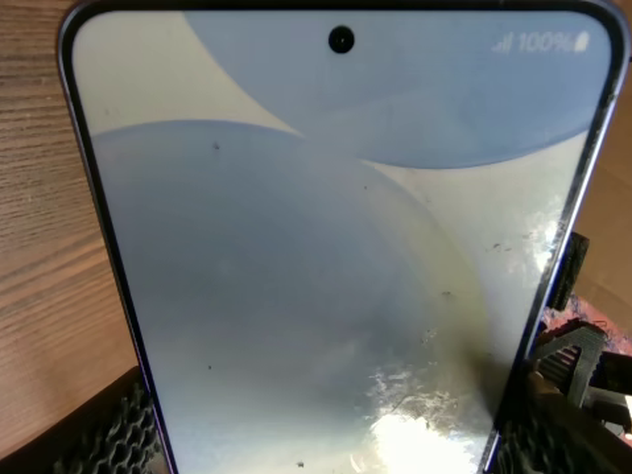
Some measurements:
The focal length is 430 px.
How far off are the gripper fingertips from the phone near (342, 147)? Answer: 0.057 m.
